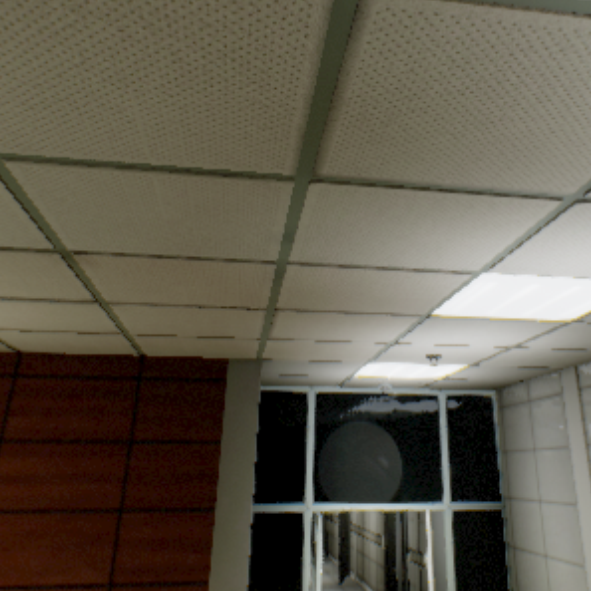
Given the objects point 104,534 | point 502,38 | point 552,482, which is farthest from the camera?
point 552,482

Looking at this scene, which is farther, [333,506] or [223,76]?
[333,506]

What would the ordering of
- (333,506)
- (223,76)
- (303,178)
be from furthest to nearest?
1. (333,506)
2. (303,178)
3. (223,76)

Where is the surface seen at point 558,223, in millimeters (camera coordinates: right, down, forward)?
(1070, -292, 2487)

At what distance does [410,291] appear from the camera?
11.8ft

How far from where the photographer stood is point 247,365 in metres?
5.99

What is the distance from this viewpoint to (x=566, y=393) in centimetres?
628

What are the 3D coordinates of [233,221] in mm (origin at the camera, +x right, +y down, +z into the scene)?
(-241, -312, 2601)

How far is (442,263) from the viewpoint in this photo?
3.06m

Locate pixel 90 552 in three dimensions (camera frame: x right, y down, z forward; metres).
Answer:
(-1.53, 1.89, 5.61)

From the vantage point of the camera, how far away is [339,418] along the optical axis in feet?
26.1

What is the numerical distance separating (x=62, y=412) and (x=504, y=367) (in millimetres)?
3965

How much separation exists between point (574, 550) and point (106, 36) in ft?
20.9

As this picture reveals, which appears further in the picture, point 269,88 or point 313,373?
point 313,373

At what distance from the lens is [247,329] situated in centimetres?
472

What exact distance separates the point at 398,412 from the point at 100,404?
3645 millimetres

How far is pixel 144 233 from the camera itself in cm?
278

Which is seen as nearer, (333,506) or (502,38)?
(502,38)

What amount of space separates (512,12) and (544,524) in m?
6.62

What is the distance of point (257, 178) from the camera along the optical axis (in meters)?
2.18

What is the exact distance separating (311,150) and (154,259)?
139 cm

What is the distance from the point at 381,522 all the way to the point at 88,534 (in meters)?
9.90

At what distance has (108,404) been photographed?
5858mm
